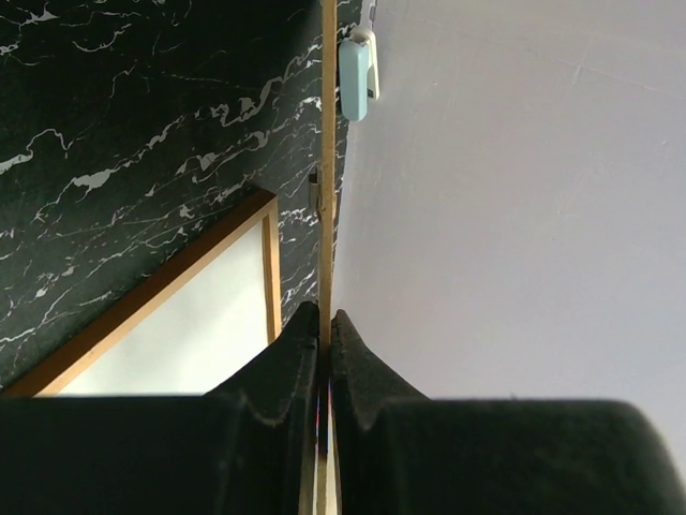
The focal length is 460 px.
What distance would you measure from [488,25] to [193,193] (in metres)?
0.348

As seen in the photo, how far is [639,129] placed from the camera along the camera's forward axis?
473 millimetres

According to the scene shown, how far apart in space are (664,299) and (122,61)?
61.9cm

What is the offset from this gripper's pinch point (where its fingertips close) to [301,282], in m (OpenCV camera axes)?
(-0.057, 0.019, 0.554)

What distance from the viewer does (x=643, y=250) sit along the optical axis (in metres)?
0.543

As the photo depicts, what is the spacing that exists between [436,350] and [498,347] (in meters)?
0.122

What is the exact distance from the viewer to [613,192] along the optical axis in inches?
20.57

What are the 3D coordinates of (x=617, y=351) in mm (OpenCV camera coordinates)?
(377, 129, 638)

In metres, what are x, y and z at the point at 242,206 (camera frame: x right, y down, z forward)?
(-0.102, -0.052, 0.470)

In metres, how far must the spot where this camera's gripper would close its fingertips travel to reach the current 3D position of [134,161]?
0.246

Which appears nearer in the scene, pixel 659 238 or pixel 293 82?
pixel 293 82

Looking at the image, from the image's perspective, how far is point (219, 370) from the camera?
0.580 m

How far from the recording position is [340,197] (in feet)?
2.372

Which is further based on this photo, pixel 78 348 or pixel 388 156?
pixel 388 156

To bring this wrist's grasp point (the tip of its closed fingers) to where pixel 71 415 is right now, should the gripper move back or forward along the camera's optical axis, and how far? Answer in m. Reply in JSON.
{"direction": "back", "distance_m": 0.117}

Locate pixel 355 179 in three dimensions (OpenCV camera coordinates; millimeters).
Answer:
(18, -115, 690)

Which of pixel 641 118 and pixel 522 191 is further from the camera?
pixel 522 191

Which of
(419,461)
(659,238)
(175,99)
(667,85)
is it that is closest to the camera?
(419,461)

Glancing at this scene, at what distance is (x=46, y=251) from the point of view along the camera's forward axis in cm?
29.6

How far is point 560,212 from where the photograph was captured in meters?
0.568

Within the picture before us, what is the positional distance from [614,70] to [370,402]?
50.3cm

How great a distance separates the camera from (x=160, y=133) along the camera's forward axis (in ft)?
1.112

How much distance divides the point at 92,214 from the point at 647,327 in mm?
640

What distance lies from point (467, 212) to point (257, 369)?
578 millimetres

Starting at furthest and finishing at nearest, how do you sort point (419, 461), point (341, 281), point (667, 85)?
point (341, 281) → point (667, 85) → point (419, 461)

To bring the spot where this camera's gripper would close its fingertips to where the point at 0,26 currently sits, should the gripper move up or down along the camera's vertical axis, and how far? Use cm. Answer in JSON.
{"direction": "up", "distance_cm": 13.3}

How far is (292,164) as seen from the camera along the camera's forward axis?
1.721ft
